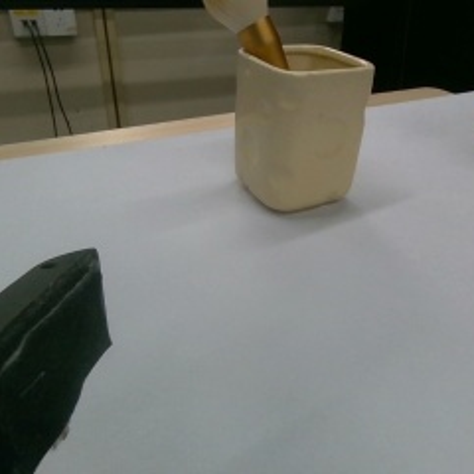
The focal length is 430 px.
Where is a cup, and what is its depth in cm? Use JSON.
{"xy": [299, 127], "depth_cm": 29.2}
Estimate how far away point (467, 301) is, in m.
0.265
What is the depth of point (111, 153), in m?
0.415
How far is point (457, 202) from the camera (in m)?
0.370
